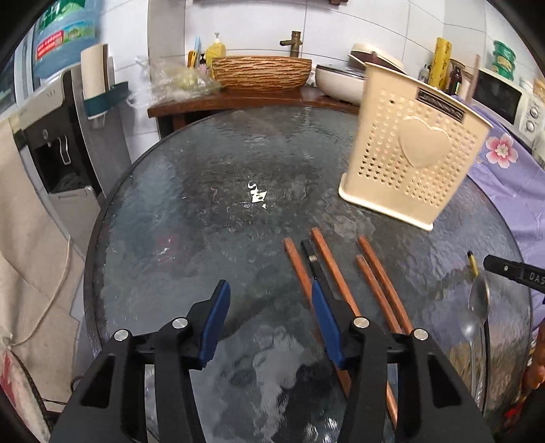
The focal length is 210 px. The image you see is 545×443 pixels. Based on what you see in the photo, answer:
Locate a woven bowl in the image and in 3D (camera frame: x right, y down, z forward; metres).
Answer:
[262, 73], at (-0.030, -0.501, 0.537)

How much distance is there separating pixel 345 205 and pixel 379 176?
53 millimetres

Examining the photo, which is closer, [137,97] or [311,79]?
[137,97]

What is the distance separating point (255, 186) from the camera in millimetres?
245

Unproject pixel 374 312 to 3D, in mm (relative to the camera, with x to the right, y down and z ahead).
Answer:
(82, 66, 144)

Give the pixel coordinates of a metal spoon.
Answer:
(474, 319)

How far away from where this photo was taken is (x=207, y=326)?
7.7cm

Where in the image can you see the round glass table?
(211, 211)

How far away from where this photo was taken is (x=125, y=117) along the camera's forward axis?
589 mm

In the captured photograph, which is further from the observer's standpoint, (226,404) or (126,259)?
(126,259)

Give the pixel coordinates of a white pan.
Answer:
[341, 82]

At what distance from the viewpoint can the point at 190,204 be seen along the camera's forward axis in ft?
0.714

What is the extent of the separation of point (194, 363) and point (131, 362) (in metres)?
0.025

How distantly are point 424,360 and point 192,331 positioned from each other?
0.090 metres

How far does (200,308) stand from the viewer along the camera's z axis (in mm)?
88

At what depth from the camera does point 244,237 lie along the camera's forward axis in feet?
0.625

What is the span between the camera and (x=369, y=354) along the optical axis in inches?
2.25

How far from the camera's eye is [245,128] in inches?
14.86

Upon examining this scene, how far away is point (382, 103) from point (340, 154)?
0.593ft

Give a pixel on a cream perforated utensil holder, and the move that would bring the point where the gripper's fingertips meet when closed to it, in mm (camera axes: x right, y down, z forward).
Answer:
(412,150), offset (136, -111, 28)

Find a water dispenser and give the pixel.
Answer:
(51, 136)

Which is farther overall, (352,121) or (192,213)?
(352,121)

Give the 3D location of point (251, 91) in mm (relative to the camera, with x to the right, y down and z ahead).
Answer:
(-70, -473, 601)
